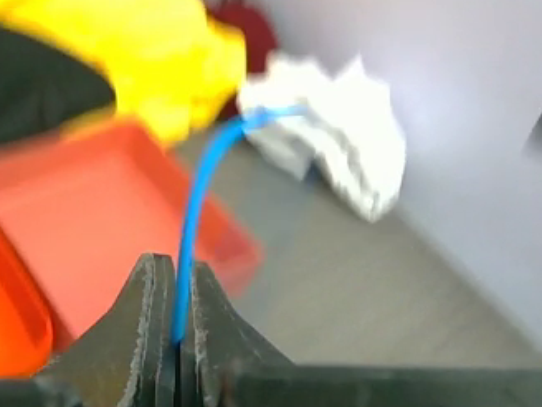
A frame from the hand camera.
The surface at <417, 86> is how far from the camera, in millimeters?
768 millimeters
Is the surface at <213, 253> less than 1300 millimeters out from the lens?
yes
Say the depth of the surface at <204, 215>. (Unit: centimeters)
60.4 centimeters
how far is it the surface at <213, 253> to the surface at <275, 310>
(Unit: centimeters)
7.7 centimeters
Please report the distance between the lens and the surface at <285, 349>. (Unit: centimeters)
58.3 centimeters
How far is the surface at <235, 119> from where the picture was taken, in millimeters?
770 millimeters
